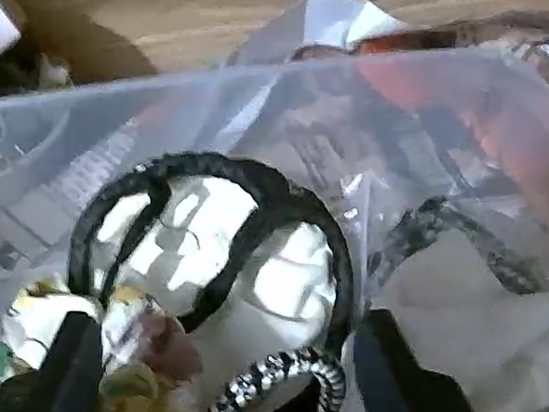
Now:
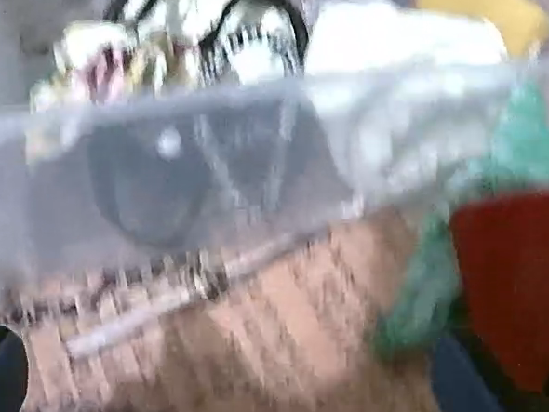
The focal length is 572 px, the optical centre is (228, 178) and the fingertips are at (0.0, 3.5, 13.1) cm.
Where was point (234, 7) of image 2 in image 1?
[249, 230]
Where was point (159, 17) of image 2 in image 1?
[148, 242]
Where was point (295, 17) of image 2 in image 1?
[333, 234]
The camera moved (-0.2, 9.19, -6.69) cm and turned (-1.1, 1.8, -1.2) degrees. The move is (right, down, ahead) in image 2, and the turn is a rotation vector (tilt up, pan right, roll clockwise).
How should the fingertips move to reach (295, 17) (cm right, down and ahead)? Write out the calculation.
In image 1: (333, 234)
Lens distortion: small
With the camera's turn undone = (333, 234) rotated by (1.1, -1.8, 1.2) degrees = (313, 225)
Disparity in y = 225 - 17 = 208 px
Pixels from centre = 225 - 178 = 47 px
Depth = (focal length × move down - pixels from centre × move ahead) / disparity = (572 × 9.19 - 47 × (-6.69)) / 208 = (5256.68 - (-314.43)) / 208 = 5571.11 / 208 = 26.8 cm
Right of the camera ≈ 3.2 cm
Down from the camera ≈ -7.8 cm
Offset = (right, down, depth) - fingertips = (3.2, -7.8, 26.8) - (0.0, 3.5, 13.1) = (3.2, -11.3, 13.7) cm
Between the fingers? no
